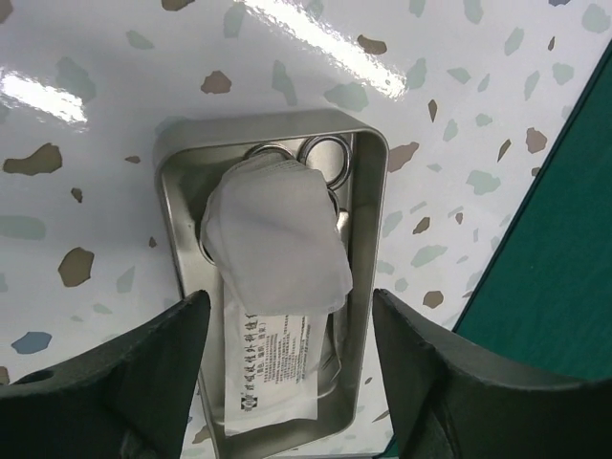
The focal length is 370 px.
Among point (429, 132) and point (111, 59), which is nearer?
point (111, 59)

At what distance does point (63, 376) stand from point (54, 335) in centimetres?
12.1

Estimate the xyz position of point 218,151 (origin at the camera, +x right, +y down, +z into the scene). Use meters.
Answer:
(-0.038, -0.033, 0.151)

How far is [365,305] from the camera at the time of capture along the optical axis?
192 mm

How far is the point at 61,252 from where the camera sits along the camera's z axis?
15.1 centimetres

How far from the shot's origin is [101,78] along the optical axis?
125 millimetres

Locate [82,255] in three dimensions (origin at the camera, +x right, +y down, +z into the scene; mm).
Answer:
(-96, 10, 154)

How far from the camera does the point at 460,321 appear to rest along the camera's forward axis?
0.27 metres

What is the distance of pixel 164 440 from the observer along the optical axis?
0.10 metres

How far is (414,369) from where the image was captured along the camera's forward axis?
3.68 inches

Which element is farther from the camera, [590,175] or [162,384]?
[590,175]

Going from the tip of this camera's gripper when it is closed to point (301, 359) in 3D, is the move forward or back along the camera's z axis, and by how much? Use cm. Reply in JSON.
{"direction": "forward", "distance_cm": 6.5}

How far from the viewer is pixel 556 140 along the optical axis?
0.21 meters

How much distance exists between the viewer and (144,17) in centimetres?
12.1

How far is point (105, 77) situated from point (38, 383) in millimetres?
102

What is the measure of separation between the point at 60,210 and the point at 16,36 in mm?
60

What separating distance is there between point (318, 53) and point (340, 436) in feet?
0.93

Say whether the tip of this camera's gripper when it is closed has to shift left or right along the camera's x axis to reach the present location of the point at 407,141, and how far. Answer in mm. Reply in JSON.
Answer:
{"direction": "right", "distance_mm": 54}

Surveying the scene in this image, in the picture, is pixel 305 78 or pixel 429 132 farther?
pixel 429 132

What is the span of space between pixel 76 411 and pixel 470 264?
23.2cm

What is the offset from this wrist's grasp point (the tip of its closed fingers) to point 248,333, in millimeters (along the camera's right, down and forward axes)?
(-24, 27, 40)

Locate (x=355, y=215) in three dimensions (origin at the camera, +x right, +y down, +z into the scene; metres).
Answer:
(0.021, -0.008, 0.185)

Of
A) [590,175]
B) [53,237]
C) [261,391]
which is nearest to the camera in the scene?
[53,237]

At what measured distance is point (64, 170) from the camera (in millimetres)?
136

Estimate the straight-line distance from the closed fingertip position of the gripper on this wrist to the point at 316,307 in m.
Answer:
0.02

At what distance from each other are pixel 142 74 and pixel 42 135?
4.1 centimetres

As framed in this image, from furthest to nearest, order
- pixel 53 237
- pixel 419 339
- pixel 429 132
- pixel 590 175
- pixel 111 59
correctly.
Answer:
pixel 590 175 → pixel 429 132 → pixel 53 237 → pixel 111 59 → pixel 419 339
